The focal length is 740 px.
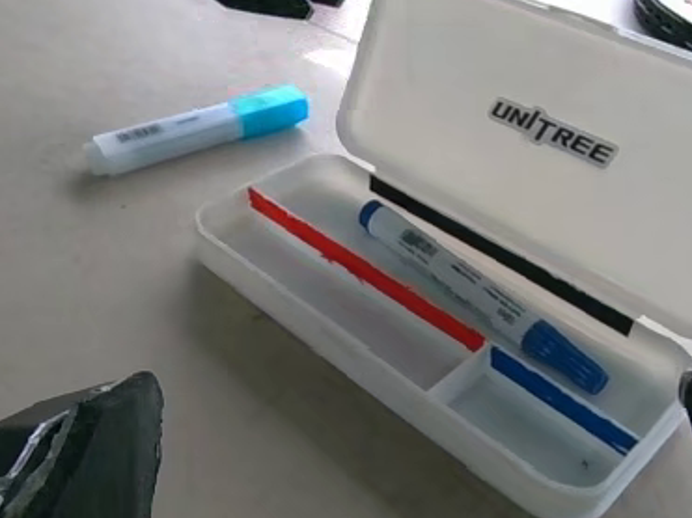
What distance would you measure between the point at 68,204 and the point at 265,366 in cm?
13.7

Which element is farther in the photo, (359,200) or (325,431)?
(359,200)

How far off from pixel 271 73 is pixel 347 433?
266mm

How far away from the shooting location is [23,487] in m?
0.065

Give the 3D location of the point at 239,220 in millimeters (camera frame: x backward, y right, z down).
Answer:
(-327, -47, -16)

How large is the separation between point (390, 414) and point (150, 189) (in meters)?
0.169

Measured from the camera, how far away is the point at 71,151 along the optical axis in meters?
0.371

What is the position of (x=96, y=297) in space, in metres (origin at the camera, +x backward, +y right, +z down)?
(-0.288, -0.098, 0.015)

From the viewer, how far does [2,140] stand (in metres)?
0.376

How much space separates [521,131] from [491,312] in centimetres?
7.4

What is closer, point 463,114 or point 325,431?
point 325,431

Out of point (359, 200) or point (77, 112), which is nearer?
point (359, 200)

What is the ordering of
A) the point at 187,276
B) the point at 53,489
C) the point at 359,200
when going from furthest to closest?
the point at 359,200, the point at 187,276, the point at 53,489

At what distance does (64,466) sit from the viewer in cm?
6.8

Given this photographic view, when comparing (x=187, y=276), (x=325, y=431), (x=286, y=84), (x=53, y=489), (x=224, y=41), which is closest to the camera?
(x=53, y=489)

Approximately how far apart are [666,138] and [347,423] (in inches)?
5.96

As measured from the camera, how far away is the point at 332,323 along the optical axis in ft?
0.869

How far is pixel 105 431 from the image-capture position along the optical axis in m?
0.077

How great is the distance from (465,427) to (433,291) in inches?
3.14

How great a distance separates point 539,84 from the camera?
29.1 cm

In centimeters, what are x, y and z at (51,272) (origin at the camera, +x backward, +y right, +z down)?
(-29.8, -12.0, 0.6)

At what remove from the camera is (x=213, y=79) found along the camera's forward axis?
437 mm

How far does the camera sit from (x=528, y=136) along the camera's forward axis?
297mm
